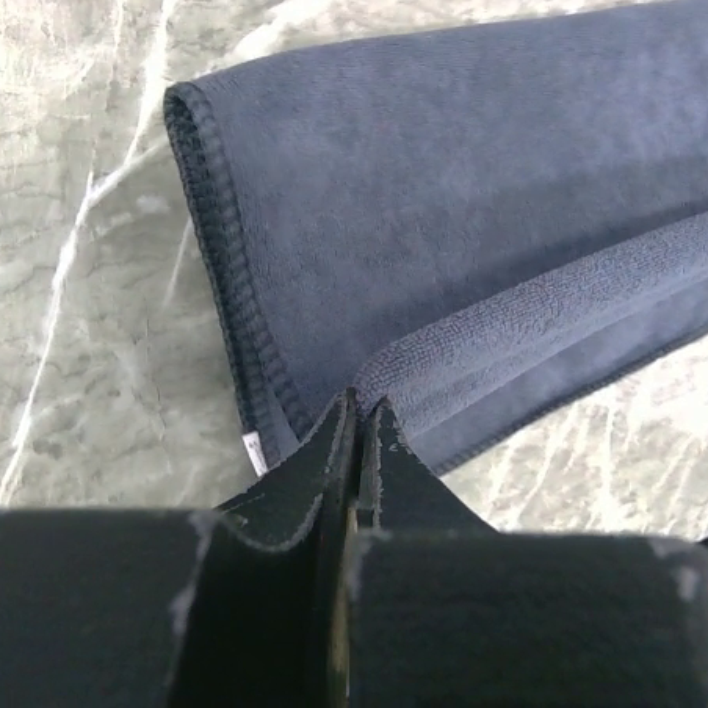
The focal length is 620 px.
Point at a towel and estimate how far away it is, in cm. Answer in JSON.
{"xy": [467, 223], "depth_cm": 22.9}
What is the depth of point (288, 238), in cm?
19.5
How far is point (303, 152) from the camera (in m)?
0.193
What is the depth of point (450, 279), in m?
0.228
